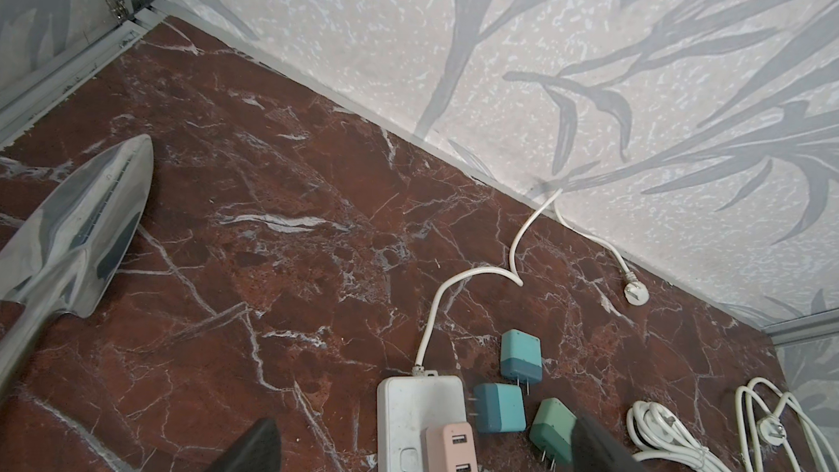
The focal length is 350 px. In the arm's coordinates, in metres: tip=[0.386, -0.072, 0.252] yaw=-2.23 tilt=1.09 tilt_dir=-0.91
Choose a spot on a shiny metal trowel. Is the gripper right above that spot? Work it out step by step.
Shiny metal trowel: pixel (51, 272)
Going straight down, the gripper lands at: (292, 461)
Error right in the picture ≈ -0.194 m
Error up in the picture ≈ 0.110 m
Picture right, in the arm's axes = (cos(yaw), sin(yaw)) = (cos(-2.23), sin(-2.23)) = (-0.612, -0.790)
Picture up, in the arm's axes = (-sin(yaw), cos(yaw)) = (0.790, -0.612)
Move = error right × picture right + error up × picture up = -0.194 × (-0.612, -0.790) + 0.110 × (0.790, -0.612) = (0.206, 0.086) m
New position = tip + move = (0.386, -0.072) + (0.206, 0.086) = (0.592, 0.014) m
Length of the move = √(0.206² + 0.086²) = 0.223 m
Lined up (within 0.02 m)? 0.223 ≥ 0.02, so no
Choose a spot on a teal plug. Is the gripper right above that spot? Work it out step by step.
Teal plug: pixel (553, 425)
Going straight down, the gripper lands at: (292, 461)
Error right in the picture ≈ 0.251 m
Error up in the picture ≈ 0.032 m
Picture right, in the arm's axes = (cos(yaw), sin(yaw)) = (cos(-2.23), sin(-2.23)) = (-0.612, -0.790)
Picture up, in the arm's axes = (-sin(yaw), cos(yaw)) = (0.790, -0.612)
Move = error right × picture right + error up × picture up = 0.251 × (-0.612, -0.790) + 0.032 × (0.790, -0.612) = (-0.128, -0.218) m
New position = tip + move = (0.386, -0.072) + (-0.128, -0.218) = (0.258, -0.290) m
Length of the move = √((-0.128)² + (-0.218)²) = 0.253 m
Lined up (within 0.02 m)? 0.253 ≥ 0.02, so no
